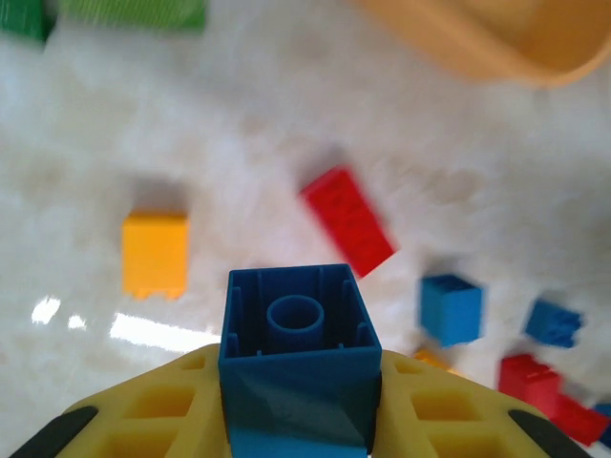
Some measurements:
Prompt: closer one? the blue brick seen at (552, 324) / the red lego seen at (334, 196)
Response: The red lego

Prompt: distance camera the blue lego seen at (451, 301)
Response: About 24.5 cm

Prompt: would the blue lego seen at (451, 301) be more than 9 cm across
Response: Nope

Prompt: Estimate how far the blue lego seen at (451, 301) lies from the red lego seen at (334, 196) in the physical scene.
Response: About 10.6 cm

